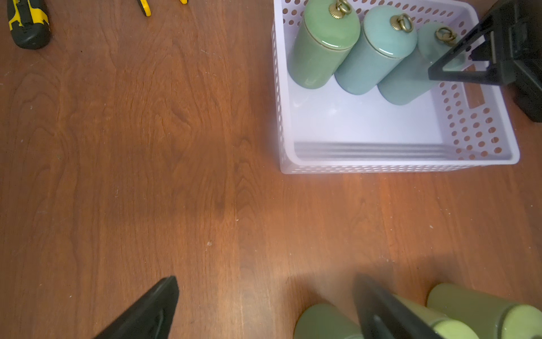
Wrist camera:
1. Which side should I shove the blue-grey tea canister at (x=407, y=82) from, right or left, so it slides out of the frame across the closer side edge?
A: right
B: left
B
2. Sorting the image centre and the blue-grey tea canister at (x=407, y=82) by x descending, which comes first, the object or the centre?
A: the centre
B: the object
B
